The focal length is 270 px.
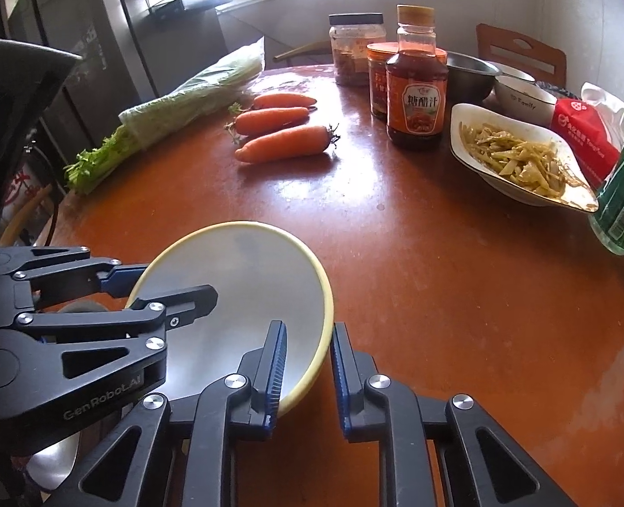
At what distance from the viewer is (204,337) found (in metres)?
0.149

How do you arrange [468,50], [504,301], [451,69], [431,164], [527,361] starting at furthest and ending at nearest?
[468,50]
[451,69]
[431,164]
[504,301]
[527,361]

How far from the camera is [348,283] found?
0.572 feet

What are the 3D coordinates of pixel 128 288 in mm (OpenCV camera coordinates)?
(-107, 20, 132)

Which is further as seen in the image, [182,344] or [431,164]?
[431,164]

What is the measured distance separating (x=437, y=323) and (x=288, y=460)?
116 mm

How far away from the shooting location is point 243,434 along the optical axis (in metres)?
0.064

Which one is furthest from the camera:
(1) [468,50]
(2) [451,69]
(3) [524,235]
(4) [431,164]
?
(1) [468,50]

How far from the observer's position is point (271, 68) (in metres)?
1.131

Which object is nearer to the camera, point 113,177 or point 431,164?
point 431,164

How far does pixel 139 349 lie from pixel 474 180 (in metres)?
0.276

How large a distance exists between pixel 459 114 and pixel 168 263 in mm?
315

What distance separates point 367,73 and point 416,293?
400 mm

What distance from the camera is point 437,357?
13.5 cm

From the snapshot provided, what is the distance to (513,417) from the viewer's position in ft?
0.330

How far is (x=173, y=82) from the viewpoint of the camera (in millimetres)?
802

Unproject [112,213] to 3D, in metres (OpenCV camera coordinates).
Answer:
(-0.257, -0.053, 0.280)

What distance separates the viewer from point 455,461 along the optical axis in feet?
0.156

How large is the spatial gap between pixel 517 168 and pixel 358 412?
257mm

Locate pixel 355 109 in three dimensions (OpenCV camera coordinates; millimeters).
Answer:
(61, -201, 340)

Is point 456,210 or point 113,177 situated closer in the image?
point 456,210

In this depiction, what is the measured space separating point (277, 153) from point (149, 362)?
23.2 cm

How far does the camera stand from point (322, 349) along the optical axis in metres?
0.101
